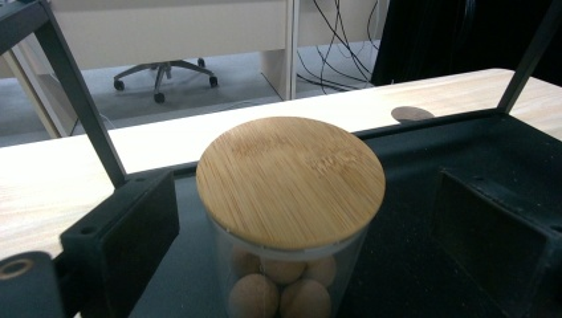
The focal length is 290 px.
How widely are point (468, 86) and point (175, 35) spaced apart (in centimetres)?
130.6

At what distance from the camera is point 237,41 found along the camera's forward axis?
1.449 metres

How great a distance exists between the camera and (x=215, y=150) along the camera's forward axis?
4.40 inches

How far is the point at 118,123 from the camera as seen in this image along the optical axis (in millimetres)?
1534

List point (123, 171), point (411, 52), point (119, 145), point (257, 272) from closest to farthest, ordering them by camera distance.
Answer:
point (257, 272)
point (123, 171)
point (119, 145)
point (411, 52)

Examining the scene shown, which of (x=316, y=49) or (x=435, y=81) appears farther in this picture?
(x=316, y=49)

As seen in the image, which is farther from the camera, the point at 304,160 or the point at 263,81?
the point at 263,81

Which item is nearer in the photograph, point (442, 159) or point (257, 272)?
point (257, 272)

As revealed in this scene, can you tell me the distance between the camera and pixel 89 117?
0.182 meters

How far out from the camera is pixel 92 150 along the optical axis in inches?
10.88

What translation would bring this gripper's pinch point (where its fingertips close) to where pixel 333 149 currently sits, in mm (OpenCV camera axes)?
(11, -12, 1)

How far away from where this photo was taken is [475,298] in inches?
6.12

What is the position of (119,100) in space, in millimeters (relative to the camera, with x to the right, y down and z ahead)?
(-978, -361, 1740)

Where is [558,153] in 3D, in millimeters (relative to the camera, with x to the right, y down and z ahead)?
(249, -6, 256)

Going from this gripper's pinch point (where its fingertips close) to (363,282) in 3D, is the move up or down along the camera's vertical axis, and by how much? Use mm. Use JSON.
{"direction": "down", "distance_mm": 62}

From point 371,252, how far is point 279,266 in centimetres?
10.5

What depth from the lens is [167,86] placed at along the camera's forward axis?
6.217ft

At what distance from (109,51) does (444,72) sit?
148.1cm

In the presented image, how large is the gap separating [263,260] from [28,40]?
152.0 cm

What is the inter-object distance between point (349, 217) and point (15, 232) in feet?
0.772

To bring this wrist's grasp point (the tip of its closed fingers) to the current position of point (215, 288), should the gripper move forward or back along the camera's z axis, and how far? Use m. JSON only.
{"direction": "forward", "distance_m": 0.044}

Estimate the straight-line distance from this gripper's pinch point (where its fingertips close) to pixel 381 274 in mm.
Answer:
93

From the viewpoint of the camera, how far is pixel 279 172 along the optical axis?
103mm

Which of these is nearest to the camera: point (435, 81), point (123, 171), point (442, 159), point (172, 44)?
point (123, 171)

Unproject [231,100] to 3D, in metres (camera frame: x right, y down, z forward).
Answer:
(-0.303, -0.363, 1.763)

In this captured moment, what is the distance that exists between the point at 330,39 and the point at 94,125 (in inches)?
62.07

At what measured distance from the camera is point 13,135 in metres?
1.397
